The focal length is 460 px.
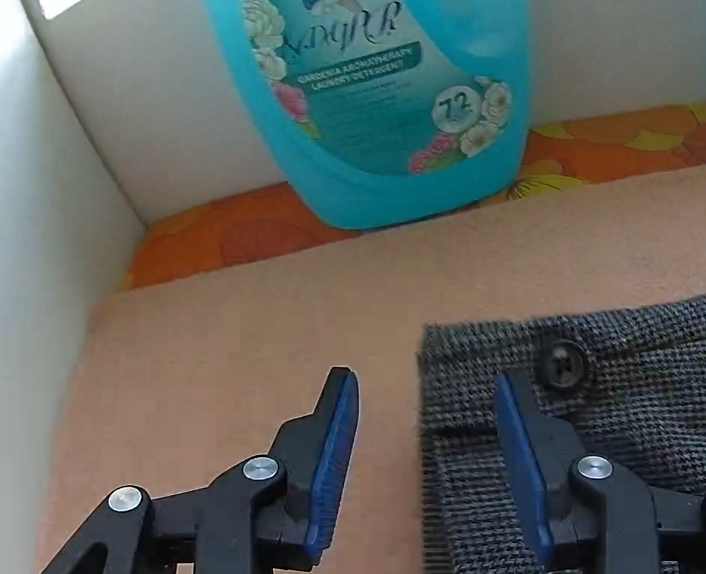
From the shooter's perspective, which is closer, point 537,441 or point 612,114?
point 537,441

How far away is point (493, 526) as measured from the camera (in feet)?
0.42

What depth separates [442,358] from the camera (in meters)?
0.17

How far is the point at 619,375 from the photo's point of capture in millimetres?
147

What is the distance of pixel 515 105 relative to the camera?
0.24 metres

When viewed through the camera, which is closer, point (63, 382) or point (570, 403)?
point (570, 403)

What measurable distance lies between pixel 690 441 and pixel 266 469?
5.47 inches

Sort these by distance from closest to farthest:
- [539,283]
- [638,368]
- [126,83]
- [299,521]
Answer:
[299,521] < [638,368] < [539,283] < [126,83]

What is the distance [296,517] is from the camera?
2.94 inches

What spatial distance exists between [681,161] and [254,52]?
0.27 metres

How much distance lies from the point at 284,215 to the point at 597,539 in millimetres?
284

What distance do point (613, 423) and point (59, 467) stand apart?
28.5cm

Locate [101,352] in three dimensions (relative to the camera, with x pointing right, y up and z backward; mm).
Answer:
(-167, -44, -272)

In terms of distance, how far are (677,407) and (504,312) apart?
9.3 cm

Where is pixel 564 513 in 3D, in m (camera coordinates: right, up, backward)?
(0.035, -0.040, -0.068)

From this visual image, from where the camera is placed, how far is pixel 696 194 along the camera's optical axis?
0.21 metres

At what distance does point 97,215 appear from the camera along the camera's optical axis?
313mm

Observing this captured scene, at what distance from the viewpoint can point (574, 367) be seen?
150 mm

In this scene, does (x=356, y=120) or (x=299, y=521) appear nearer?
(x=299, y=521)

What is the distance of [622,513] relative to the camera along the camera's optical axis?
0.197 feet

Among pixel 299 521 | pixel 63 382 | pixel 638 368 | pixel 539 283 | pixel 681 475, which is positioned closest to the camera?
pixel 299 521

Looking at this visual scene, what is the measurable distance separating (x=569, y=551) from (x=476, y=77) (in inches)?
8.66

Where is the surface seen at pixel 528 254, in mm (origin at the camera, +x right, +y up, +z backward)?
(90, 16, -227)
